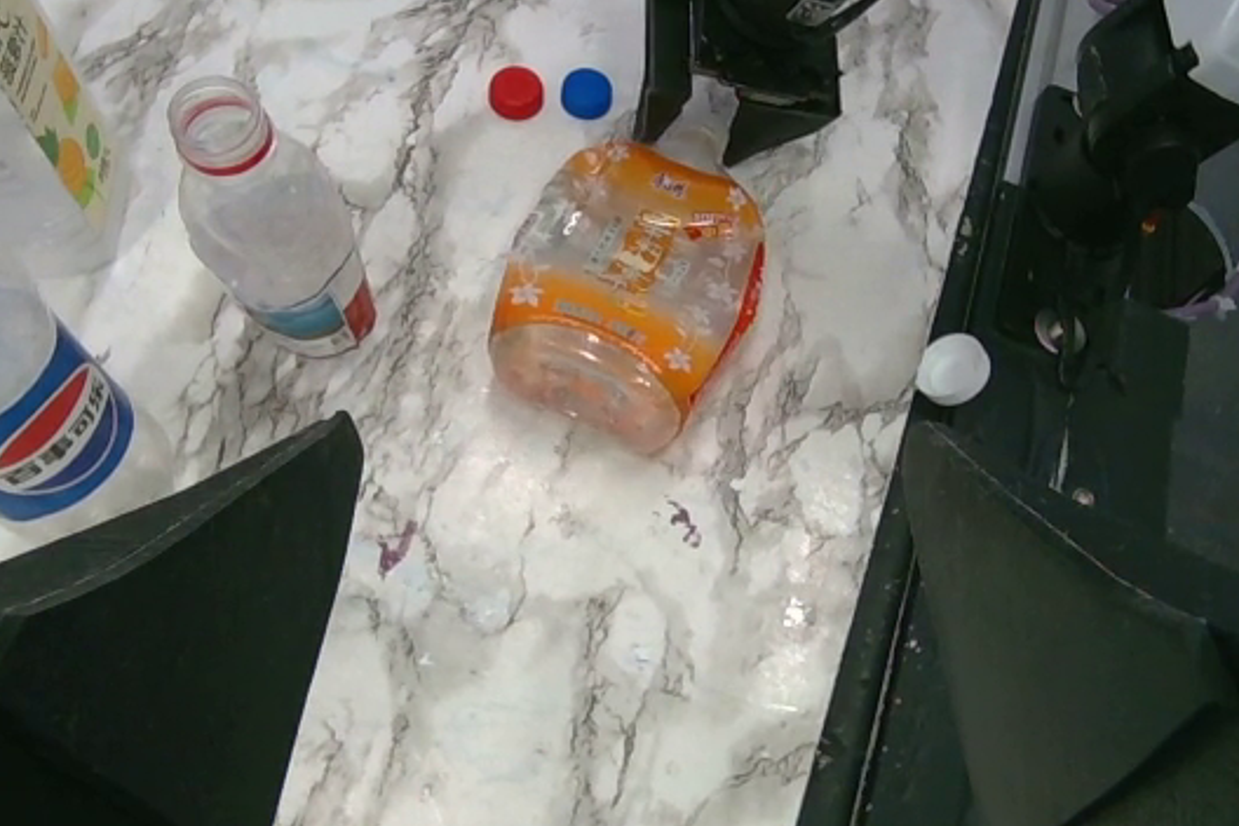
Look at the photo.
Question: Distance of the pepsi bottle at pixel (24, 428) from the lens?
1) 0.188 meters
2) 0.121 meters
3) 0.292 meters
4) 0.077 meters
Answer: 3

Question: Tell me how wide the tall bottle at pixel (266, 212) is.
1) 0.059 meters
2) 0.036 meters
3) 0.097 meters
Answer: 1

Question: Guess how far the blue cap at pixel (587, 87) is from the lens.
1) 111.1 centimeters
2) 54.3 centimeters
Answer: 2

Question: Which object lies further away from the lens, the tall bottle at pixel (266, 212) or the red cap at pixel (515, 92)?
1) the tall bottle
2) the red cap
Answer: 2

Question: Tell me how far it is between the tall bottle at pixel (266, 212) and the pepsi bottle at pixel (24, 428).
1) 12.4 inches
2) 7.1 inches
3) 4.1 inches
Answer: 3

